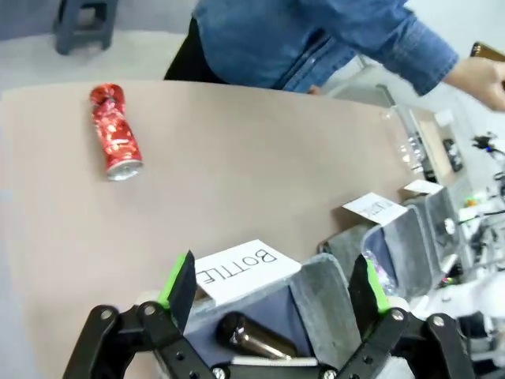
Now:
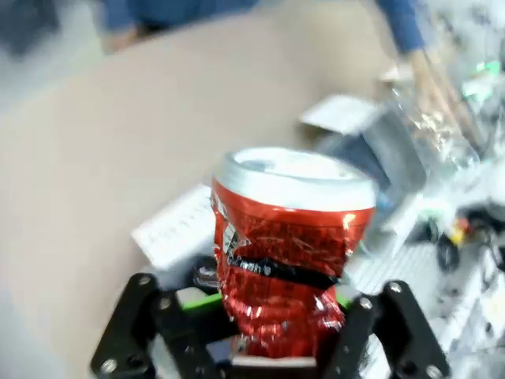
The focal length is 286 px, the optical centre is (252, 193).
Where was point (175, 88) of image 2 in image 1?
[246, 140]
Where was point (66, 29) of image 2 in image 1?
[119, 48]
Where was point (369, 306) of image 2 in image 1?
on the gripper
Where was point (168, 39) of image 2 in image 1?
[248, 94]
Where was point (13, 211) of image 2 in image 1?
[48, 187]
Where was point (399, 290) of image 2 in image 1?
on the gripper
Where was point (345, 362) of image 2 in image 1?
on the gripper
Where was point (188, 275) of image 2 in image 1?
[220, 323]
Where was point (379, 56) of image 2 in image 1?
[406, 169]
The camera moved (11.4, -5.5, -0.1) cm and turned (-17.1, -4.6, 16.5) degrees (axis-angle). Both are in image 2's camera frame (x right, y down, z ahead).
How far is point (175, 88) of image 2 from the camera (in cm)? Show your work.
Match in image 1: (246, 140)
Lens distortion: too large to triangulate
Estimated depth: about 46.5 cm
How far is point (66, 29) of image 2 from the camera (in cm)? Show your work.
Match in image 1: (119, 48)
Lens distortion: too large to triangulate
Estimated depth: about 115.0 cm
